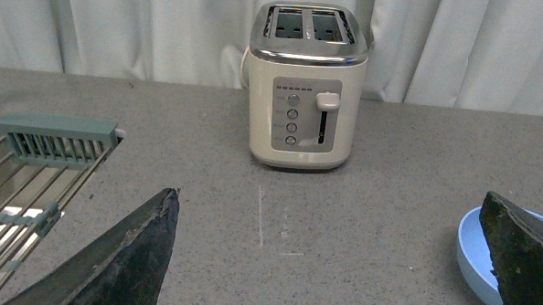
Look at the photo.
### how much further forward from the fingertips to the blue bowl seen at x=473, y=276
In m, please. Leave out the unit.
0.152

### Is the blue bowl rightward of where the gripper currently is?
Yes.

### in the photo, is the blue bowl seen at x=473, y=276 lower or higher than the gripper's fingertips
Lower.

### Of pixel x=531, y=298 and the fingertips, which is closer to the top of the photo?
The fingertips.

